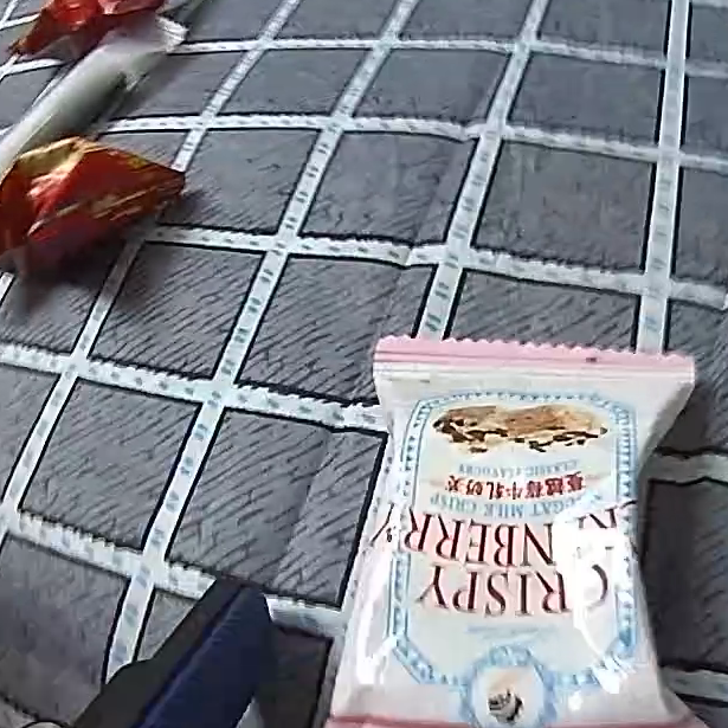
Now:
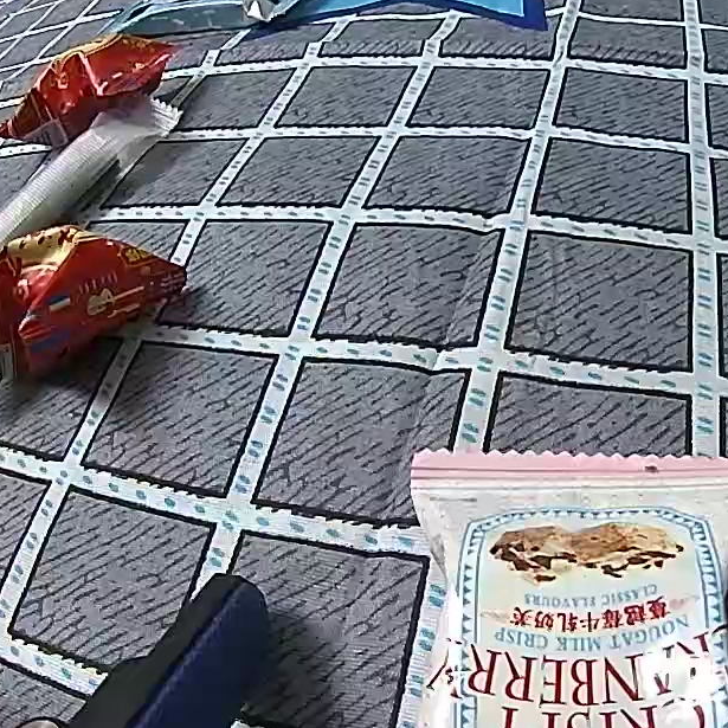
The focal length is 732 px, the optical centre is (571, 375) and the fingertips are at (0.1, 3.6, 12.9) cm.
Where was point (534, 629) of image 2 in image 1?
[464, 495]
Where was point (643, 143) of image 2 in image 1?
[621, 58]
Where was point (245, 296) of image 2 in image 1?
[239, 198]
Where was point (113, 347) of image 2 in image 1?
[116, 247]
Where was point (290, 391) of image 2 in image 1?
[275, 284]
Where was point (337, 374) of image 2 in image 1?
[319, 269]
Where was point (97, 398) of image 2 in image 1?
[102, 295]
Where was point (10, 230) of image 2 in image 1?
[23, 143]
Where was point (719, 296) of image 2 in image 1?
[677, 204]
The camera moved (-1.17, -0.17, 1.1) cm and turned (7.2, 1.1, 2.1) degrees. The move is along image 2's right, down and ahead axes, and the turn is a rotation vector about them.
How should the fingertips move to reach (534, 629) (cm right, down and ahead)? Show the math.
In image 1: (464, 495)
Lens distortion: small
Corrected for the turn = (464, 495) rotated by (-7.2, -1.1, -2.1) degrees = (453, 597)
Disparity in x = 453 - 534 = -81 px
Pixels from centre = 453 - 571 = -118 px
Depth = (focal length · move right - pixels from centre · move ahead) / disparity = (732 · (-1.17) - (-118) · 1.1) / (-81) = (-856.44 - (-129.8)) / (-81) = -726.64 / (-81) = 9.0 cm
Right of the camera = (x - centre x) · depth / focal length = (534 - 571) · 9.0 / 732 = -0.5 cm
Down from the camera = (y - centre y) · depth / focal length = (629 - 375) · 9.0 / 732 = 3.1 cm
Offset = (right, down, depth) - fingertips = (-0.5, 3.1, 9.0) - (0.1, 3.6, 12.9) = (-0.6, -0.5, -3.9) cm
Between the fingers? maybe
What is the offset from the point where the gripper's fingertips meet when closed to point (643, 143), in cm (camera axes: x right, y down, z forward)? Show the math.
In image 1: (621, 58)
Lens distortion: noticeable, but triangulation still works here
Corrected for the turn = (621, 58) rotated by (-7.2, -1.1, -2.1) degrees = (595, 161)
Disparity in x = 595 - 643 = -48 px
Pixels from centre = 595 - 571 = 24 px
Depth = (focal length · move right - pixels from centre · move ahead) / disparity = (732 · (-1.17) - 24 · 1.1) / (-48) = (-856.44 - 26.4) / (-48) = -882.84 / (-48) = 18.4 cm
Right of the camera ≈ 1.9 cm
Down from the camera ≈ -6.1 cm
Offset = (right, down, depth) - fingertips = (1.9, -6.1, 18.4) - (0.1, 3.6, 12.9) = (1.8, -9.7, 5.5) cm
Between the fingers? no
